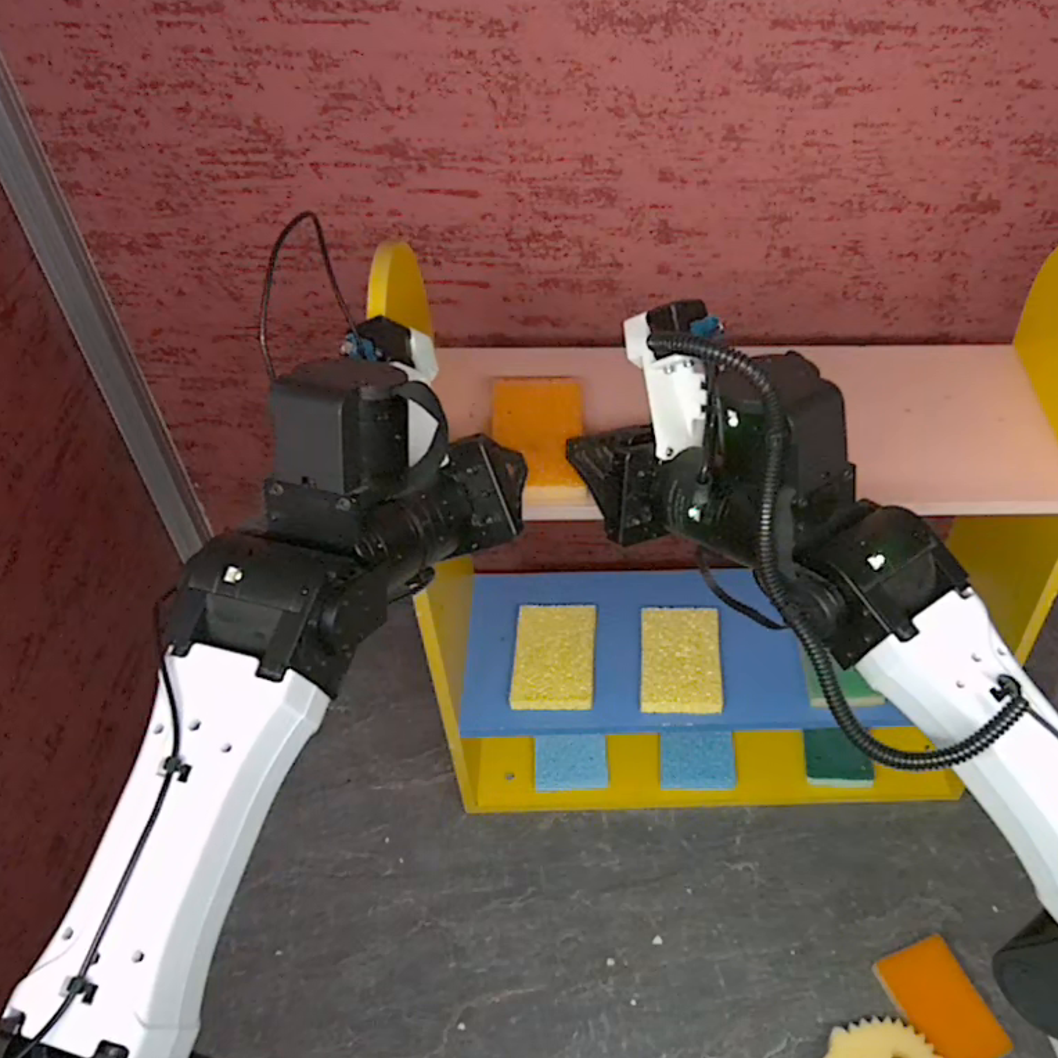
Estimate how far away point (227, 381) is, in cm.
106.6
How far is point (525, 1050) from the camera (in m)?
0.876
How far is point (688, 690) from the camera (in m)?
0.933
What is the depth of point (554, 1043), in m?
0.877
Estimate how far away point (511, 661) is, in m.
0.953
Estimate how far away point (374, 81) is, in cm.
82.9
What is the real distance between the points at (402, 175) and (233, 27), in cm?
16.1
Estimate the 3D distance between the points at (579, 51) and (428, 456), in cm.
45.3
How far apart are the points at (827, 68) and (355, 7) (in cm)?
38.0
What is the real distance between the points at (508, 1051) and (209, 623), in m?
0.547
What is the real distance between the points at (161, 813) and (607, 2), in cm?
70.2
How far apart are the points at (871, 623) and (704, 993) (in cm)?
49.7
